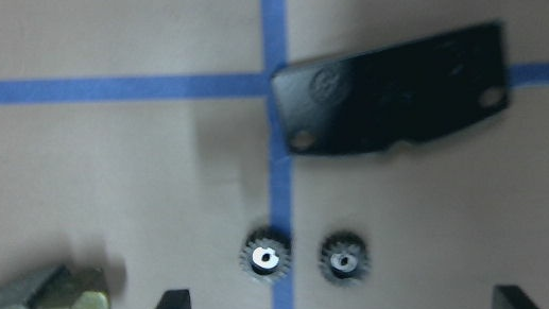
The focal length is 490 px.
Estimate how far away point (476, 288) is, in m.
0.221
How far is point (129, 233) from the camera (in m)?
0.216
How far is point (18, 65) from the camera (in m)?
0.199
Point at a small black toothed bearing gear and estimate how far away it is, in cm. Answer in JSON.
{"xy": [345, 264], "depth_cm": 20.9}
